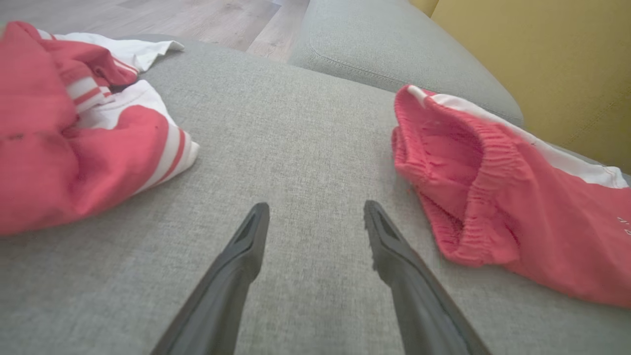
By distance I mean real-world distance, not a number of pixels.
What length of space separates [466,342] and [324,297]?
0.072 meters

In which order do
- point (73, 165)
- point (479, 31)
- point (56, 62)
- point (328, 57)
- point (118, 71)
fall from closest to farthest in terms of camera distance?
point (73, 165)
point (56, 62)
point (118, 71)
point (328, 57)
point (479, 31)

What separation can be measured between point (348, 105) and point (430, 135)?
0.106 metres

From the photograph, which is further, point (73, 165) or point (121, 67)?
point (121, 67)

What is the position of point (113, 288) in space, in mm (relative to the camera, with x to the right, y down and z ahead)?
(-86, 43, 99)

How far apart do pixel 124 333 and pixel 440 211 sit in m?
0.178

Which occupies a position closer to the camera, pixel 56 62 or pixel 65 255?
pixel 65 255

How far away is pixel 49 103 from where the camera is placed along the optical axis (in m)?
0.097

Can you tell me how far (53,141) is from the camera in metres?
0.088

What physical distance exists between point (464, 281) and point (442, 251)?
20mm

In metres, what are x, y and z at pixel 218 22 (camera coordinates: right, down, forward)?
(-0.539, -0.914, 1.304)

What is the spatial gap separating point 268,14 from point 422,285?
2.029 metres

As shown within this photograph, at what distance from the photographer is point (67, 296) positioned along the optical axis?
0.093 metres

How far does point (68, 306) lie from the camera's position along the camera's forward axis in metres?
0.091

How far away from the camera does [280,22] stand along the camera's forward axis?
1.569m

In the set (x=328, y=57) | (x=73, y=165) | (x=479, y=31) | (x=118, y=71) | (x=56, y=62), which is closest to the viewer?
(x=73, y=165)

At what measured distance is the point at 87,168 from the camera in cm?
10.1

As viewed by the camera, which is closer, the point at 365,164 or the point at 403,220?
the point at 403,220

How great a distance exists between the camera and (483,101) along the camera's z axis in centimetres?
50.1

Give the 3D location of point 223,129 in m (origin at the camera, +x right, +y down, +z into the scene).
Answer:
(-0.068, -0.042, 0.175)

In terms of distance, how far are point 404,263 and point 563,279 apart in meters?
0.139

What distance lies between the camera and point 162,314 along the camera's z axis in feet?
0.319

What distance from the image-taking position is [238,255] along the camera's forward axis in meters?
0.076
